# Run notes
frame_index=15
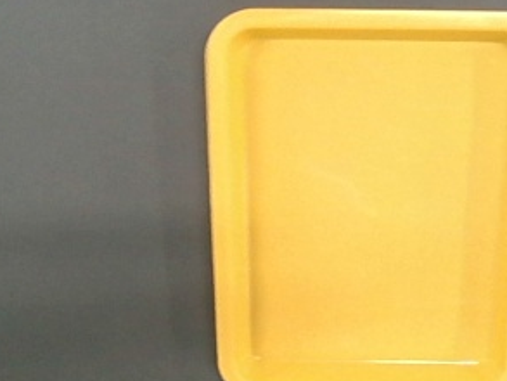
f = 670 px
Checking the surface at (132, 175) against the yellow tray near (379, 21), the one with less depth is the yellow tray near (379, 21).
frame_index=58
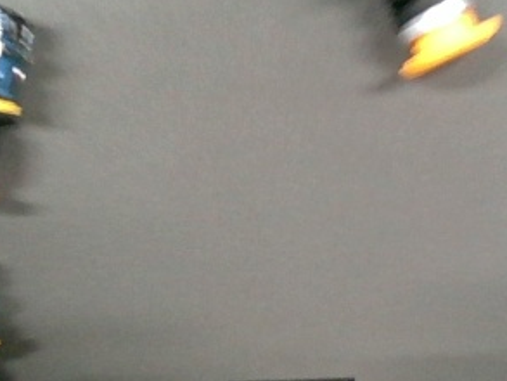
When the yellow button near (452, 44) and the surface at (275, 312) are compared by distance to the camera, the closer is the yellow button near (452, 44).
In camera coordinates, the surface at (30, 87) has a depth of 0.282 metres.
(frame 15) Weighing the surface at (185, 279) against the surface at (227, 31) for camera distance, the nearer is the surface at (227, 31).
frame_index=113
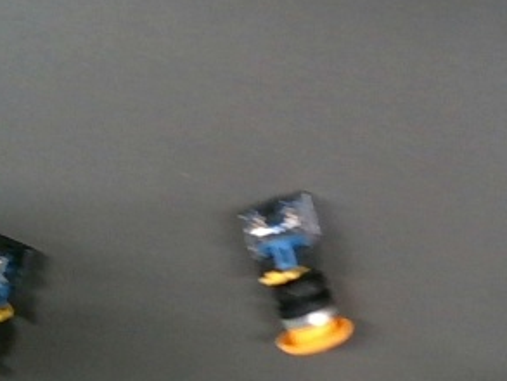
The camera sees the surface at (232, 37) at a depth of 0.353 metres.
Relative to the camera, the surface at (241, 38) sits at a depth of 0.352 metres.
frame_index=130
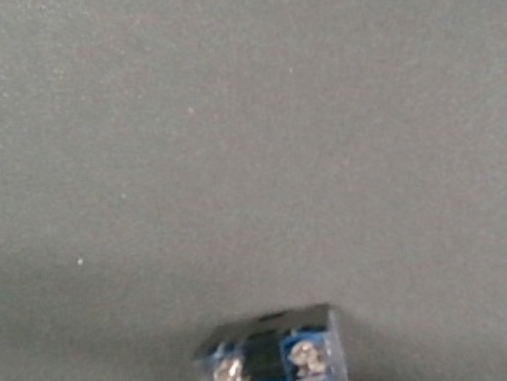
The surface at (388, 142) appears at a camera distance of 0.169 metres.
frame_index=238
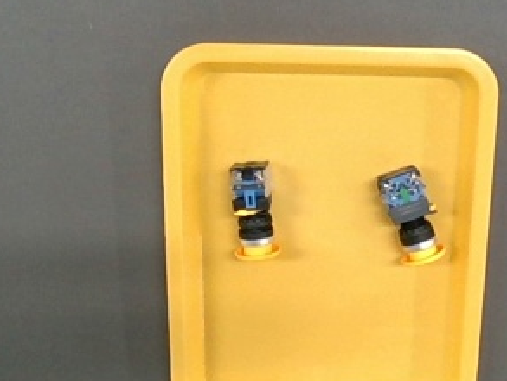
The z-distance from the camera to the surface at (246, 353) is 0.604 metres.
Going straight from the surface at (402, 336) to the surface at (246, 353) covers 0.140 metres.
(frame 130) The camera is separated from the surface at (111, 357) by 0.174 metres.
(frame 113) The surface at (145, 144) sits 0.368 metres from the camera.
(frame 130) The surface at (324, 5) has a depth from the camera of 0.171 metres.
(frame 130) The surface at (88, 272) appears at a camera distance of 0.175 metres.
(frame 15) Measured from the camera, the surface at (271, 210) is 0.573 metres away.
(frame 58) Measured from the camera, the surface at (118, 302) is 0.287 metres away.
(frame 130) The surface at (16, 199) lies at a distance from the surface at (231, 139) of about 0.057 metres.
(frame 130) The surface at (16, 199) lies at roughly 0.177 metres from the camera.
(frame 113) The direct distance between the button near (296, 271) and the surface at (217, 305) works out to 0.065 metres.
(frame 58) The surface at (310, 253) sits 0.278 metres from the camera.
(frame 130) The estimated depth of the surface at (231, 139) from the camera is 0.172 metres.
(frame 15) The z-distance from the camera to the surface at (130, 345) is 0.626 metres.
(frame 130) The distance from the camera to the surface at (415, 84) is 0.169 metres.
